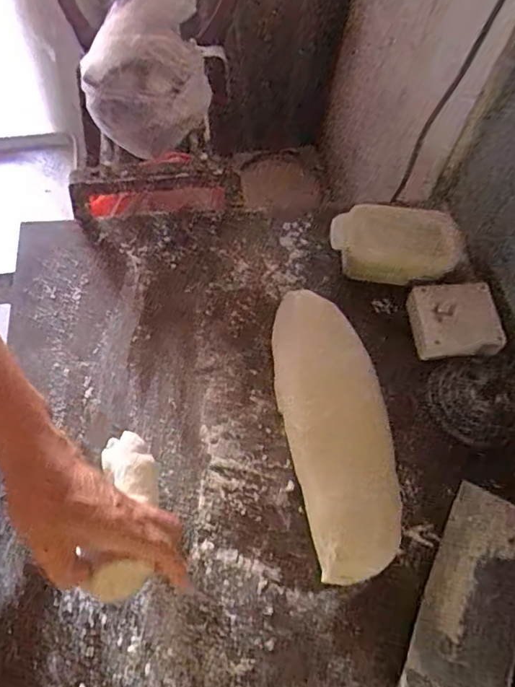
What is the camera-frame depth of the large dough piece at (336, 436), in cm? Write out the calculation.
Opposite edges: (301, 289), (373, 576)
Physical size parallel to the image plane ≈ 30.6 cm
Apparent size = √((373 − 301)² + (576 − 289)²) = 296 px
Focal length ≈ 500 px
Depth = focal length × physical size ÷ apparent size = 500 × 30.6 ÷ 296 = 51.7 cm
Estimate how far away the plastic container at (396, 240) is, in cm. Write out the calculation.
Opposite edges: (329, 238), (463, 253)
Physical size parallel to the image plane ≈ 17.0 cm
Apparent size = √((463 − 329)² + (253 − 238)²) = 135 px
Depth = focal length × physical size ÷ apparent size = 500 × 17.0 ÷ 135 = 63.0 cm
